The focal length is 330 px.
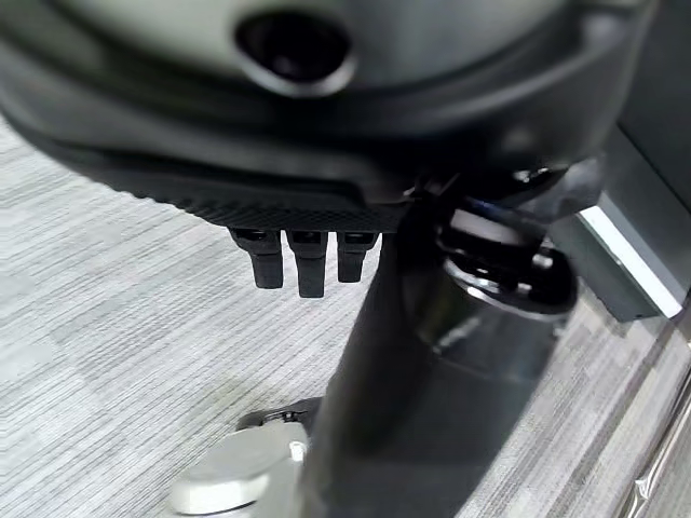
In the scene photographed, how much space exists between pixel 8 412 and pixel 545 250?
69.4 cm

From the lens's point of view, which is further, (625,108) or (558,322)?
(625,108)

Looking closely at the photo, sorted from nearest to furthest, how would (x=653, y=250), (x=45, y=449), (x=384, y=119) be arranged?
(x=384, y=119)
(x=45, y=449)
(x=653, y=250)

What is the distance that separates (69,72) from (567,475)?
3.505 ft

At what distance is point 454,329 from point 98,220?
672mm

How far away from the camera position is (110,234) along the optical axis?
21.58 inches

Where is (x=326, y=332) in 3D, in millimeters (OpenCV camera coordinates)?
(-65, 116, 618)

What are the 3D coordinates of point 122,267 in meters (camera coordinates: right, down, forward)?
(-0.393, -0.008, 0.543)

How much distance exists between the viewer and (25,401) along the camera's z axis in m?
0.47

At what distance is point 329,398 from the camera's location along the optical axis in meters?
0.09

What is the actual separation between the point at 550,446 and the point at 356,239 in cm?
93.0

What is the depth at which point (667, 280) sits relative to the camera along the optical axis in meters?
0.82

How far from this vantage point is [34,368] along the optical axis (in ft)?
1.56

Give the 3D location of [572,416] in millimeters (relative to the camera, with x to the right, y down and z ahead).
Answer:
(544, 370, 841)

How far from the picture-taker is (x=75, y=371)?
0.49 metres

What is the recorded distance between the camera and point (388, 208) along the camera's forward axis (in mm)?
73

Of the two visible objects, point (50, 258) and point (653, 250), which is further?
point (653, 250)

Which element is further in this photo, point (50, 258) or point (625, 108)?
point (625, 108)

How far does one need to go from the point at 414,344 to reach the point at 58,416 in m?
0.64

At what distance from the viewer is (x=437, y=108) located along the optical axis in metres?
0.05

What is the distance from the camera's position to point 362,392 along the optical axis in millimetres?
76

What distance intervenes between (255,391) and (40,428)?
0.976 ft

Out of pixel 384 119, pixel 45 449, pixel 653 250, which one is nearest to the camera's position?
pixel 384 119
